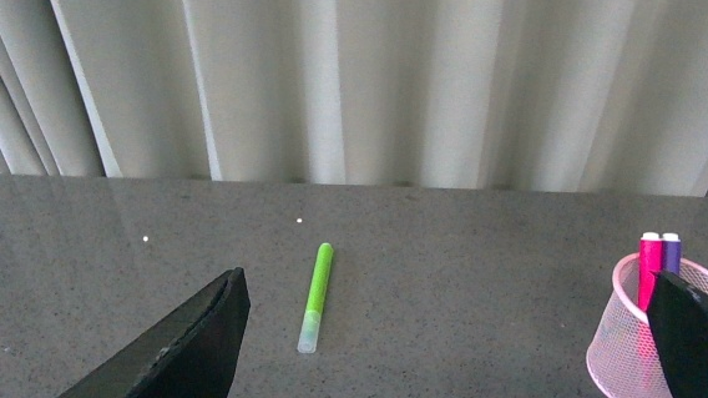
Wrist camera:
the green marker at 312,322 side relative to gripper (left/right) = left
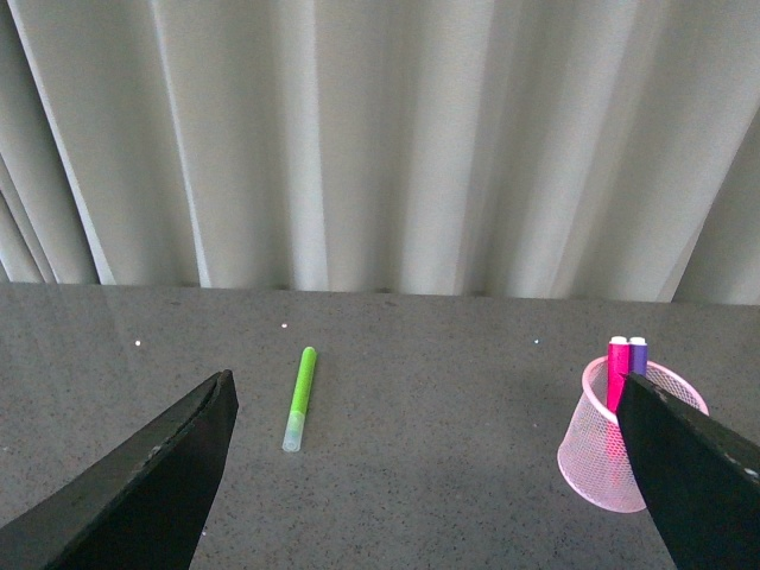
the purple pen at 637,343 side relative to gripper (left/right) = right
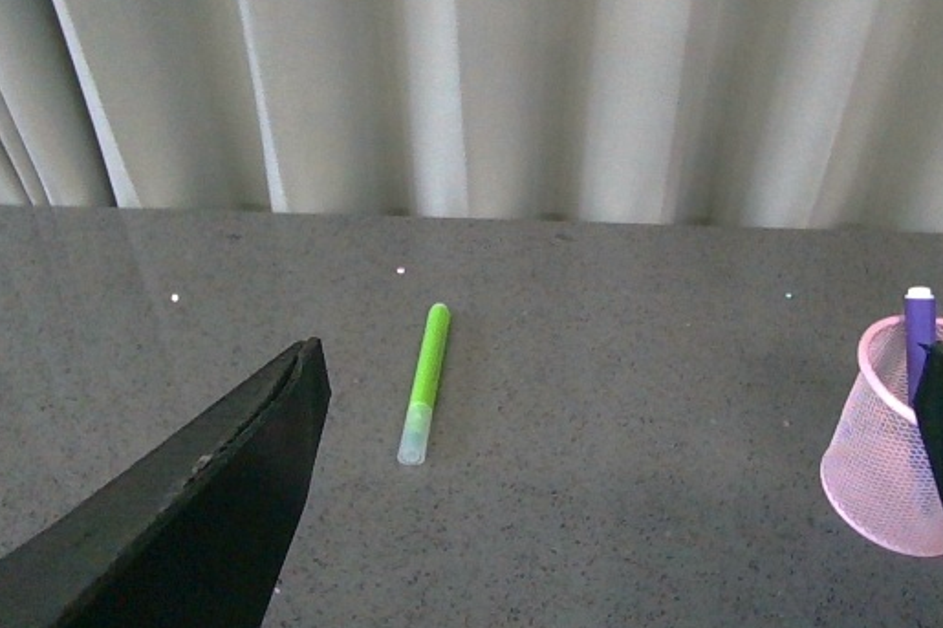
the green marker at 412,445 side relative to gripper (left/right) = left
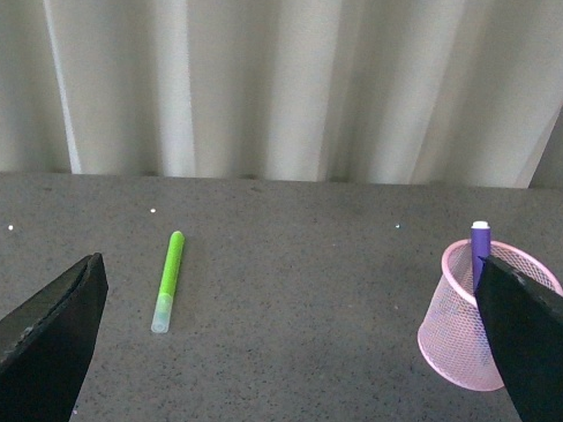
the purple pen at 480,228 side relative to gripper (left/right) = right
